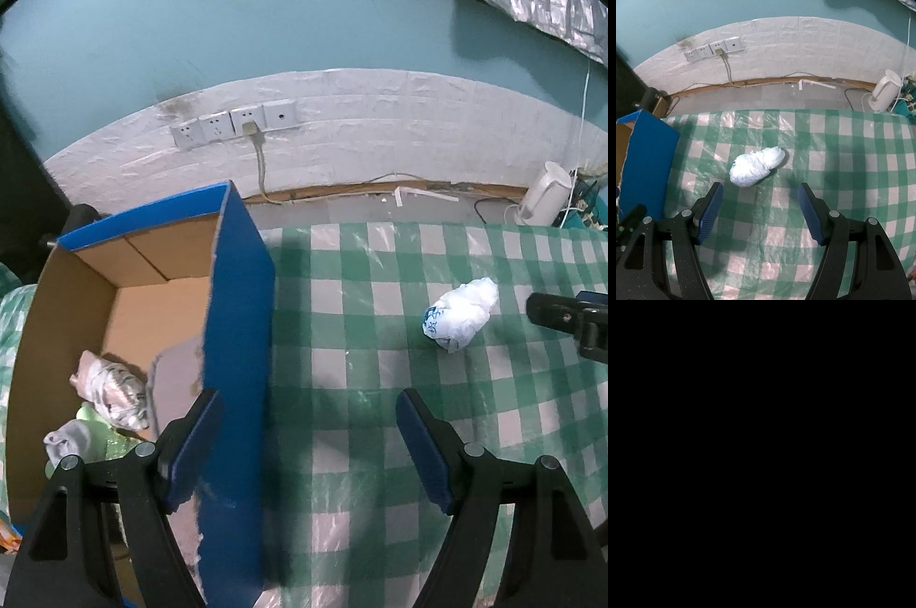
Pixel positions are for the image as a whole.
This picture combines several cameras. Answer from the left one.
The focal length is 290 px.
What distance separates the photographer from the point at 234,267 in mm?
172

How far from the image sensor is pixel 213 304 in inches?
5.45

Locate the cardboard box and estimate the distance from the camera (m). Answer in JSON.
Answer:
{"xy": [240, 299], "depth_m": 0.177}

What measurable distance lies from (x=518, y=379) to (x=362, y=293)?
191 millimetres

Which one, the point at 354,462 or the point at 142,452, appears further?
the point at 354,462

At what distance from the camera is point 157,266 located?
0.27 m

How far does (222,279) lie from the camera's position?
15.2cm

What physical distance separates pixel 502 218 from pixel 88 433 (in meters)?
1.14

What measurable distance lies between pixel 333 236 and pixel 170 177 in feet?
2.33

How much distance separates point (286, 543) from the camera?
0.539 ft

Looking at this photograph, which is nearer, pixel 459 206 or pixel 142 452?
pixel 142 452

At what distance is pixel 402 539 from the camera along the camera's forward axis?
0.539ft

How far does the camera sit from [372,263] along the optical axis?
0.28 metres

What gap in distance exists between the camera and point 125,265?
0.870ft

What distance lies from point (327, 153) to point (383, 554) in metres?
0.85

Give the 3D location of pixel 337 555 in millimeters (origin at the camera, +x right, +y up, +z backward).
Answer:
(25, -195, -159)

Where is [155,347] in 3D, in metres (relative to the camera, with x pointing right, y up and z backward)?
(-0.153, -0.043, -0.265)

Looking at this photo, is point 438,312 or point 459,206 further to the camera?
point 459,206
